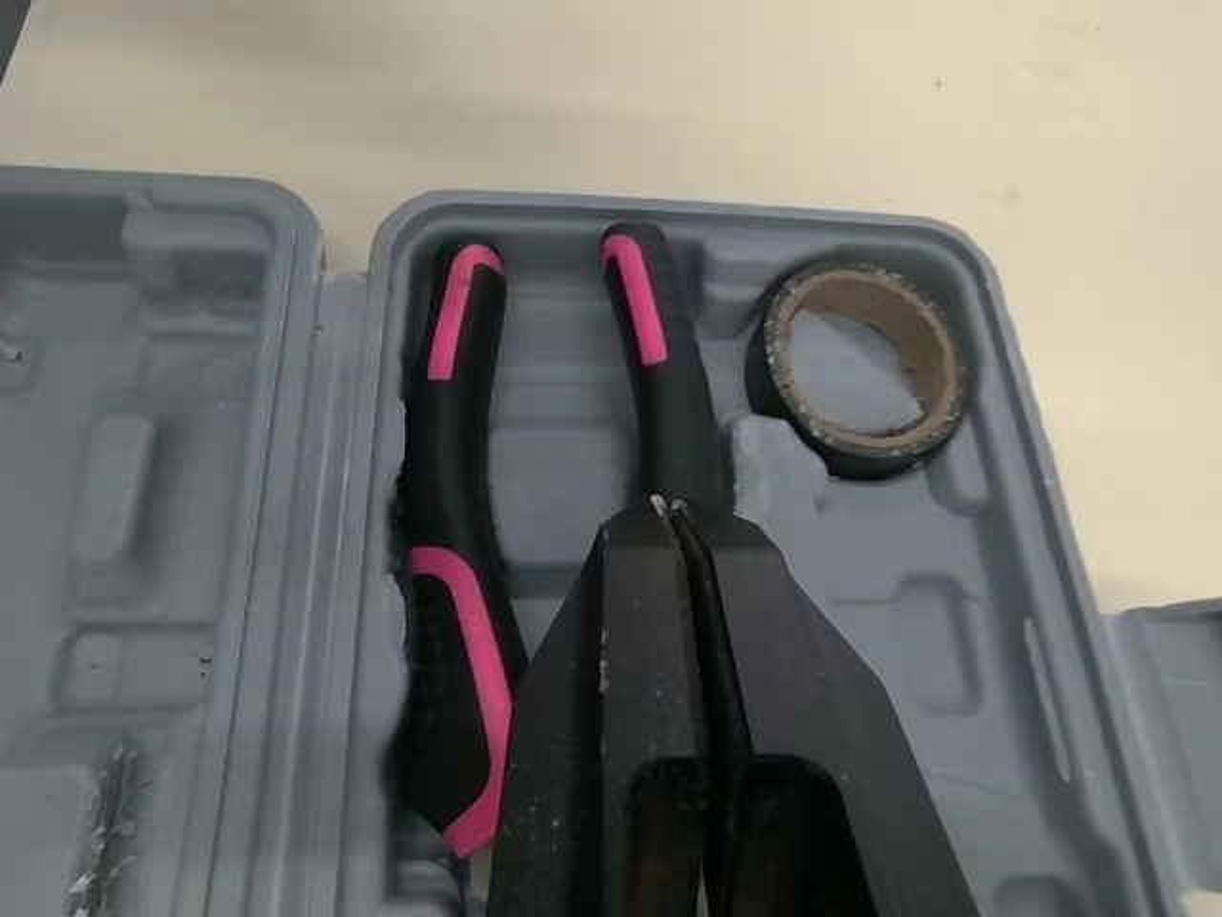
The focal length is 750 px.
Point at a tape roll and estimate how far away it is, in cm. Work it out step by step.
Position in the image: (871, 295)
Endpoints: (770, 297), (946, 438)
Apparent size = √((946 − 770)² + (438 − 297)²) = 226 px
Real size ≈ 4.2 cm
Depth = focal length × real size / apparent size = 750 × 4.2 / 226 = 13.9 cm
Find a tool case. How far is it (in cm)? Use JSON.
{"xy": [205, 686], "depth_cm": 11.0}
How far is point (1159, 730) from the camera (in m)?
0.113
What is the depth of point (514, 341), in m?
0.145
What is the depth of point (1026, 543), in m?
0.131
